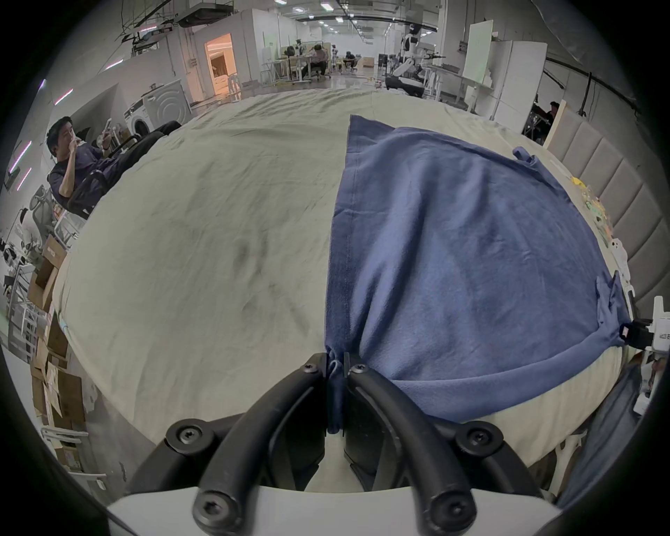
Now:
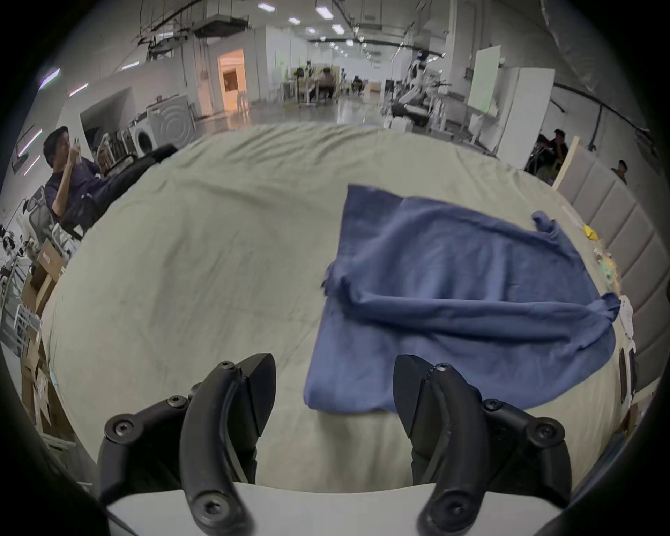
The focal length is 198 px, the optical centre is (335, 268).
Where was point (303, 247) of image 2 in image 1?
[320, 150]
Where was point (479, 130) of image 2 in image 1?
[475, 101]
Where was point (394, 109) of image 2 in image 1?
[388, 82]
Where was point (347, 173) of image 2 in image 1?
[349, 116]
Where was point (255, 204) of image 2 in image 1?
[275, 134]
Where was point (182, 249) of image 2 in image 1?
[215, 166]
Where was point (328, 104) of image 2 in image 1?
[321, 80]
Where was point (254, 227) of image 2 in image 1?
[278, 145]
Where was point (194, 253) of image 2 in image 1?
[228, 165]
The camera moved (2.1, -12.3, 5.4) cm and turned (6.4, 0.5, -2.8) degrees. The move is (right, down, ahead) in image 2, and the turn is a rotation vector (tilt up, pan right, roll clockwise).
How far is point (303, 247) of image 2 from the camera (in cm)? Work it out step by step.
Same point in image 1: (320, 150)
Lens distortion: too large to triangulate
Depth: about 22.7 cm
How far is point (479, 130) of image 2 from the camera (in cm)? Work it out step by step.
Same point in image 1: (475, 101)
Lens distortion: too large to triangulate
Depth: about 253.3 cm
